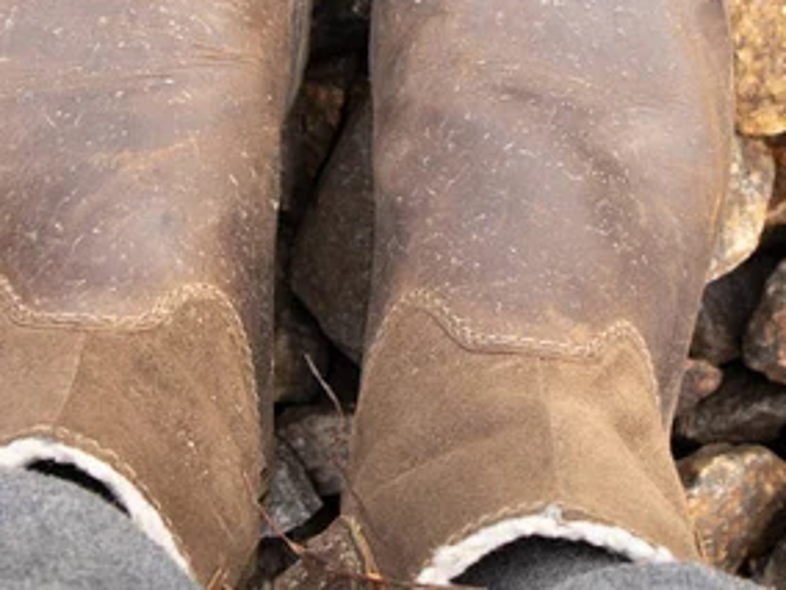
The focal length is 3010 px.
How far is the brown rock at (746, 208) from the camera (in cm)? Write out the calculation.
Opposite edges: (751, 137), (724, 276)
Physical size ≈ 4.3 cm
Size in the image = √((751 - 724)² + (276 - 137)²) = 142 px
Distance from the camera = focal length × physical size / size in the image = 3010 × 4.3 / 142 = 91.1 cm
